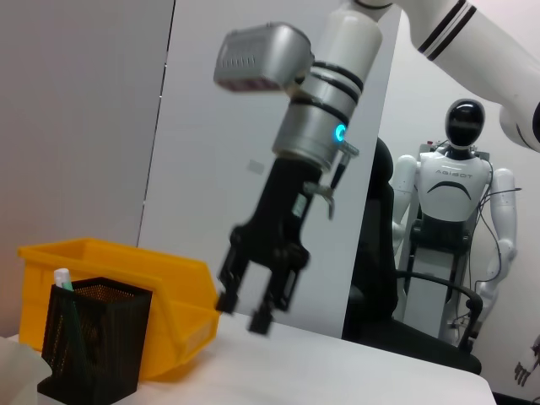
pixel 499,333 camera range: 266.2 centimetres
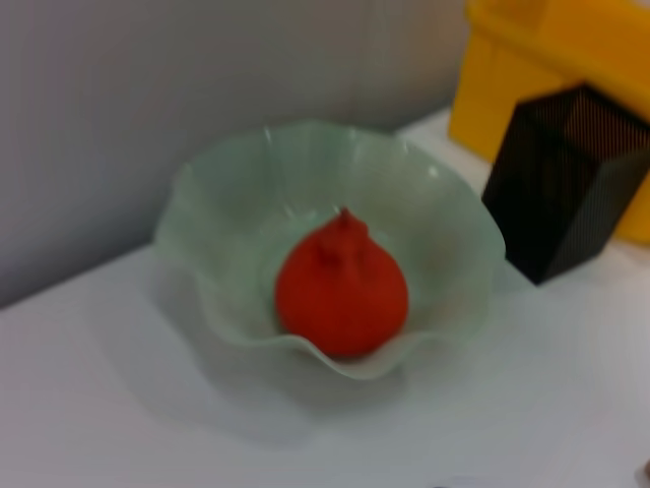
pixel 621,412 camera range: 37.8 centimetres
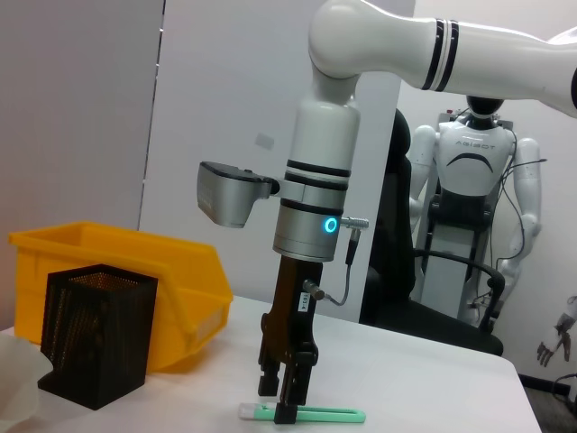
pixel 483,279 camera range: 264.4 centimetres
